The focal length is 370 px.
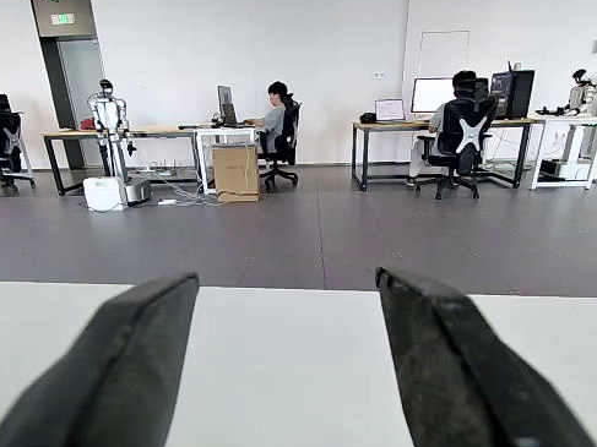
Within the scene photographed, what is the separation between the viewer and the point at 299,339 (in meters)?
0.322

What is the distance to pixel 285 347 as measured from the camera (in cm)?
31.4

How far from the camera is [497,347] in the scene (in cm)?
6.2

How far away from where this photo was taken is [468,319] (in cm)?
6.7

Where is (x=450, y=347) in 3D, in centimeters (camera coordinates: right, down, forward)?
(2.6, 2.1, 6.3)

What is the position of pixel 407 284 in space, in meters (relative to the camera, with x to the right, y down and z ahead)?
(0.024, 0.014, 0.081)

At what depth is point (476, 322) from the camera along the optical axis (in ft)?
0.218

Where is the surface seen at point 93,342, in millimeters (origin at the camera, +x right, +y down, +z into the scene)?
(-35, 20, 62)

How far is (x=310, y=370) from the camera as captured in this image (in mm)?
287

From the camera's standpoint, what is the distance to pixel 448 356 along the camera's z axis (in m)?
0.063

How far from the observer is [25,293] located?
435 millimetres

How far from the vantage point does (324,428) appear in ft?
0.780
